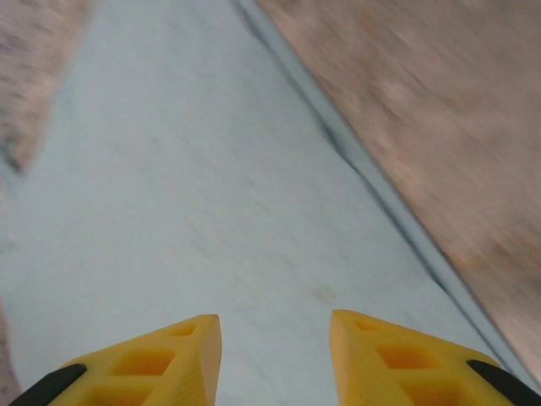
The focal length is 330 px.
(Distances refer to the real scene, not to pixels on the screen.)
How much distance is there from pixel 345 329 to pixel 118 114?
0.967ft

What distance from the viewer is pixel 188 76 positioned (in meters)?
0.241

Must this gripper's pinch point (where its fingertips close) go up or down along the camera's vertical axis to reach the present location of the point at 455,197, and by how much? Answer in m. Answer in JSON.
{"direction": "up", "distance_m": 0.038}

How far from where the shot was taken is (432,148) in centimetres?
15.4

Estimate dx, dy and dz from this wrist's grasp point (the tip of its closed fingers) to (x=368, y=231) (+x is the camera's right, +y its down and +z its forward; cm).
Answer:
(5.1, -2.0, 8.4)

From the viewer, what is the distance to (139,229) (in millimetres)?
305

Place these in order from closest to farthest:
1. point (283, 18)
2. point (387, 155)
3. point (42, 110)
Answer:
point (387, 155)
point (283, 18)
point (42, 110)

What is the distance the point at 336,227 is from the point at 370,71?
8.5cm

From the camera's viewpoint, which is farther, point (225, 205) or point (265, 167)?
point (225, 205)

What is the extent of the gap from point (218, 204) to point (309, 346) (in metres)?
0.114

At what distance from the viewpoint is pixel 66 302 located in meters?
0.427

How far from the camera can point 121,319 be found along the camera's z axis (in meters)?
0.347

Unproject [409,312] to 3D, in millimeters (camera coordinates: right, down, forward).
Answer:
(71, 56, 170)

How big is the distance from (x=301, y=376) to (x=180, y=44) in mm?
249

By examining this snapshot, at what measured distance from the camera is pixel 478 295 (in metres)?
0.150

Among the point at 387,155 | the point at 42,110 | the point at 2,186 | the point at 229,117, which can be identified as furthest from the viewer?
the point at 2,186

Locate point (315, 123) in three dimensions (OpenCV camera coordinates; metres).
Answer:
(0.025, -0.045, 0.187)

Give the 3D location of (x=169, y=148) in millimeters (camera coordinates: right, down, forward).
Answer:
(-82, -44, 264)

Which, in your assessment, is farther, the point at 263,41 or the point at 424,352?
the point at 263,41

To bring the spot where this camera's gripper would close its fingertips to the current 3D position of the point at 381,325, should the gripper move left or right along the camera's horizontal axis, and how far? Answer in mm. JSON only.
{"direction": "right", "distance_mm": 26}

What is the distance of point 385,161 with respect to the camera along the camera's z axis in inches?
6.58

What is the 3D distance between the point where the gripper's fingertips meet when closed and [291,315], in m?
0.128

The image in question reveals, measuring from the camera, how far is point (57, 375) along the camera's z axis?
61 mm

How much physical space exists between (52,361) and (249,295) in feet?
1.419

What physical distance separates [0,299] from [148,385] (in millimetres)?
735

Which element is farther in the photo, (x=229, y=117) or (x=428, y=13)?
(x=229, y=117)

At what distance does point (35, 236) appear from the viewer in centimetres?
46.3
